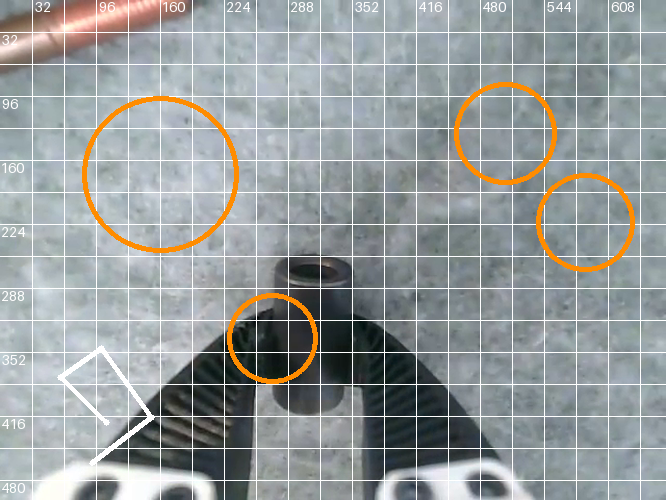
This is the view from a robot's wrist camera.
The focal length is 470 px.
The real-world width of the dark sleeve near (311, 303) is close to 0.7 inches.
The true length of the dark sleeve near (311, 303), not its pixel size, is 1.6 inches.
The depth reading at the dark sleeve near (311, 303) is 4.2 inches.
